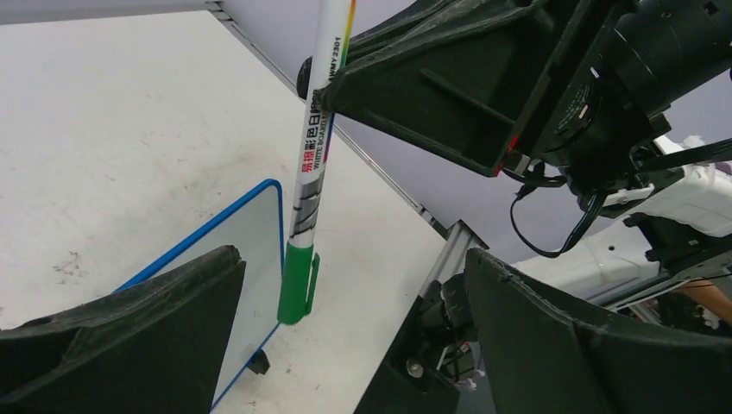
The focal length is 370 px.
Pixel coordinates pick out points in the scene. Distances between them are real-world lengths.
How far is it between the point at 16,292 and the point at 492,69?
0.456m

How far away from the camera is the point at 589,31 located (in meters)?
0.151

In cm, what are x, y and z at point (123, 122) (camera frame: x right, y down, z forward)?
(-33.8, -12.4, 51.8)

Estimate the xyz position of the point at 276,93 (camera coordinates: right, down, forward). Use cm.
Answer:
(-17.5, -23.7, 74.7)

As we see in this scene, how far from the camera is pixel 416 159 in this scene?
31.67 inches

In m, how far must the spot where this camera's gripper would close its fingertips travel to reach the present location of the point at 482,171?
0.065

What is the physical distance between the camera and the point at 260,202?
32.2 centimetres

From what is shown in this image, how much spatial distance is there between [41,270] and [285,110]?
47.2cm

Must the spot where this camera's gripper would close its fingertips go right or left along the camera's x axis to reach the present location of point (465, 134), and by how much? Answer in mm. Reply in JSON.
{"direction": "right", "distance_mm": 47}

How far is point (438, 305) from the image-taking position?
568mm

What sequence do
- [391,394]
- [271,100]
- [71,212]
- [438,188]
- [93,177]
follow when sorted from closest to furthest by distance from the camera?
[71,212], [93,177], [391,394], [271,100], [438,188]

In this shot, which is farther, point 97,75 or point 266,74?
point 266,74

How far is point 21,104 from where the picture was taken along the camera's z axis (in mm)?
455

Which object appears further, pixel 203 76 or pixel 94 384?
pixel 203 76

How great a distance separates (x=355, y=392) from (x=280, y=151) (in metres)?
0.407

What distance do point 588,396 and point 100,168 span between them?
55.2cm

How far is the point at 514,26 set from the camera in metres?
0.143

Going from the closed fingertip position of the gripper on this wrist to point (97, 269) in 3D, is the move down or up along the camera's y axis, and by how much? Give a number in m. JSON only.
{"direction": "down", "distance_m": 0.046}

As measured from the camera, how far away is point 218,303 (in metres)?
0.126

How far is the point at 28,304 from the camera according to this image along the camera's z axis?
0.354 metres

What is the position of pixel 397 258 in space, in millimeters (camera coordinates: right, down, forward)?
(60, 83, 668)

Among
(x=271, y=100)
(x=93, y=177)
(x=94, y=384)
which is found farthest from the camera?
(x=271, y=100)

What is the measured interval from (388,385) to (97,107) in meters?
0.558

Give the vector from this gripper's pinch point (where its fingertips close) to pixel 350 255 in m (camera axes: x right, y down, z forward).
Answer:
(-0.016, 0.055, 0.462)

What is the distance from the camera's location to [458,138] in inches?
6.03

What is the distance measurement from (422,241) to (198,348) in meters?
0.645

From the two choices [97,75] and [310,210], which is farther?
[97,75]
